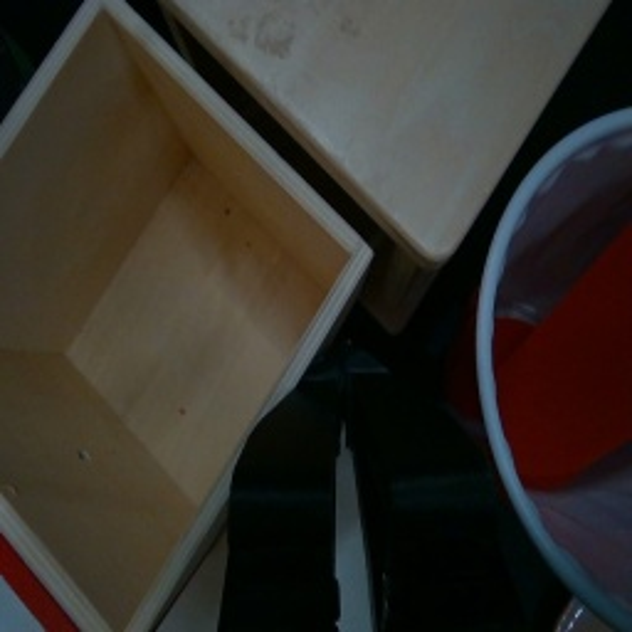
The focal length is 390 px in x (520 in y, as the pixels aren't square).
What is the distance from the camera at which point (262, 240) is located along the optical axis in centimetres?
20.8

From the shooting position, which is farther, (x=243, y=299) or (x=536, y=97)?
(x=243, y=299)

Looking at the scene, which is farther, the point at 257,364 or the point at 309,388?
the point at 257,364

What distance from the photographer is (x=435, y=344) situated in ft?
0.640

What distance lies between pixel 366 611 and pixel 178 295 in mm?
151

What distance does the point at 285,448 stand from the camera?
82 millimetres

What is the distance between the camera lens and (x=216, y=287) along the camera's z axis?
20.7 cm

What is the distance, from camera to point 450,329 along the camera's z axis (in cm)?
19.5

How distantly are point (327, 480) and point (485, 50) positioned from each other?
11.2cm

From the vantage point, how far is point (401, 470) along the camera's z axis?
2.93 inches

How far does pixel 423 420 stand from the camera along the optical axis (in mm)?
88

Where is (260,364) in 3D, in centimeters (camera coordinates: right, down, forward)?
(-3.0, 1.9, 20.0)

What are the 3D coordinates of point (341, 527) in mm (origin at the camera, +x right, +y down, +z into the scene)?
(12, 77, 187)

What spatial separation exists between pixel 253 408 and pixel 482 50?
5.92 inches

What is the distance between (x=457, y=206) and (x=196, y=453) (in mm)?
152

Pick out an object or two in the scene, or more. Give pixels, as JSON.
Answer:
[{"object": "drawer", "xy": [174, 322]}]

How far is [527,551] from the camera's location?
175 millimetres

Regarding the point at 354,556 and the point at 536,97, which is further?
the point at 354,556
